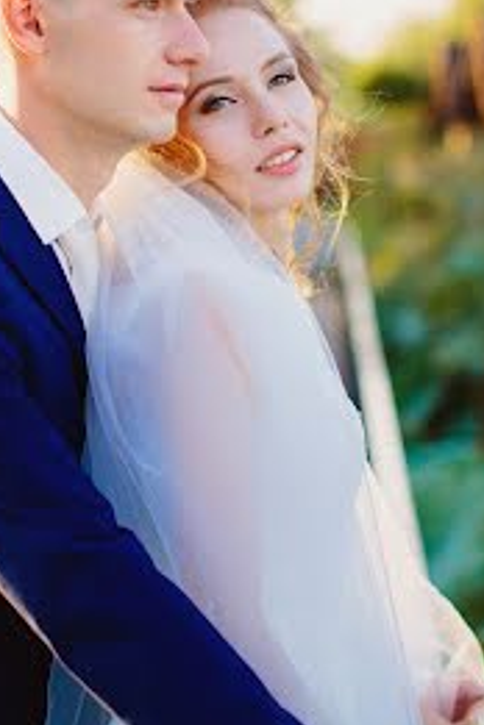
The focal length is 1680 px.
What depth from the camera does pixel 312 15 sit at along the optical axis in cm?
789

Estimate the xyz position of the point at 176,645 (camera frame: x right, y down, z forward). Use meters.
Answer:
(-0.05, 0.23, 1.36)

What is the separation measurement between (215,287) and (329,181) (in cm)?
88

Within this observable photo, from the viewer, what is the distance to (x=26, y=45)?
5.17 feet

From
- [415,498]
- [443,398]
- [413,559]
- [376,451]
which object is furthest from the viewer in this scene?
[443,398]

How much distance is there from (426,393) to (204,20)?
20.2 ft

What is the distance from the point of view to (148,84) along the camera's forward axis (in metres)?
1.58

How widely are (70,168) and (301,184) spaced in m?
0.38

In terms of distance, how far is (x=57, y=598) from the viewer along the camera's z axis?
136 centimetres

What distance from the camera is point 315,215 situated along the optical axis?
224cm

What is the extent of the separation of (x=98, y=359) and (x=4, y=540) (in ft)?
0.85

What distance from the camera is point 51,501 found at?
1363 millimetres

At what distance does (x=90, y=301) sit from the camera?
5.51ft

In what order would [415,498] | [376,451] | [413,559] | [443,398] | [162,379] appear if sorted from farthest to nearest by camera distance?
1. [443,398]
2. [415,498]
3. [376,451]
4. [413,559]
5. [162,379]

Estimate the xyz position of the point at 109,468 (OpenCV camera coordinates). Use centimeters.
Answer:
(-12, 10, 157)

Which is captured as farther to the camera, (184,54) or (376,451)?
(376,451)

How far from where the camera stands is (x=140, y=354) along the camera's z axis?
60.3 inches

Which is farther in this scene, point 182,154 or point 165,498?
point 182,154

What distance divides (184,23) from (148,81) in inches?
2.8

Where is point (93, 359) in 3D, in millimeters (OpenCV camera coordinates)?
(-140, -3, 1588)

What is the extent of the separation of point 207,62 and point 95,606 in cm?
74

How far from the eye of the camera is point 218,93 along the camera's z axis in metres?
1.89

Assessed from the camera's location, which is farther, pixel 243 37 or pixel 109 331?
pixel 243 37
